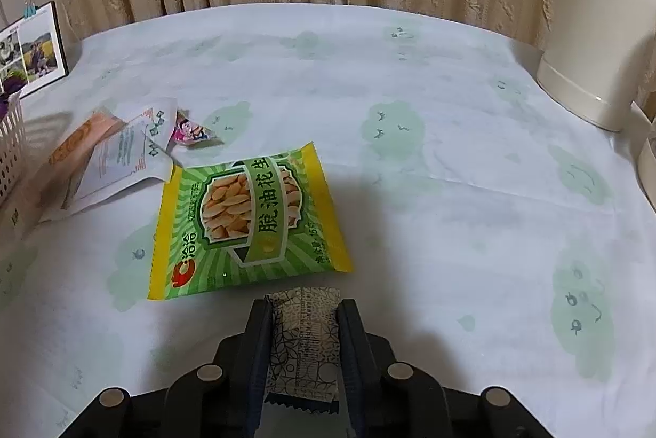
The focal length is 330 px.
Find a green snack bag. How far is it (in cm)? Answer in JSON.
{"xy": [247, 220], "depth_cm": 15.1}
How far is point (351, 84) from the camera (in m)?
0.259
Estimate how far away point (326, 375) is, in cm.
10.1
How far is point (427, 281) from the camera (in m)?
0.138
